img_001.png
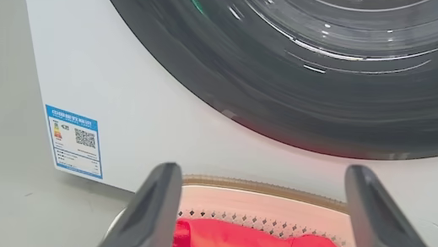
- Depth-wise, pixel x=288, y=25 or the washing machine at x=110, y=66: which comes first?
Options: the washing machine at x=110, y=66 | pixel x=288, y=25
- pixel x=288, y=25
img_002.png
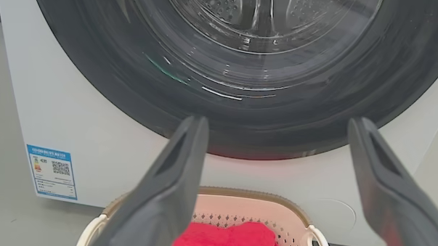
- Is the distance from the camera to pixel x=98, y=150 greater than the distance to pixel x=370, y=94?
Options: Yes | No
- Yes
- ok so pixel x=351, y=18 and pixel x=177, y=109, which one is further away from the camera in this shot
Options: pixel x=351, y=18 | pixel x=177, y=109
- pixel x=177, y=109
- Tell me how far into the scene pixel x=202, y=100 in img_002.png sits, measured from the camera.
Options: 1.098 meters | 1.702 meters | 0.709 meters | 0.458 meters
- 0.458 meters
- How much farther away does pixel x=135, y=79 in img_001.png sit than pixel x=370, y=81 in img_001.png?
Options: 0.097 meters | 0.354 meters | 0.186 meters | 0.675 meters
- 0.097 meters
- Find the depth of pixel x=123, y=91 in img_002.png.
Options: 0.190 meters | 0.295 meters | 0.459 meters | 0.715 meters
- 0.459 meters
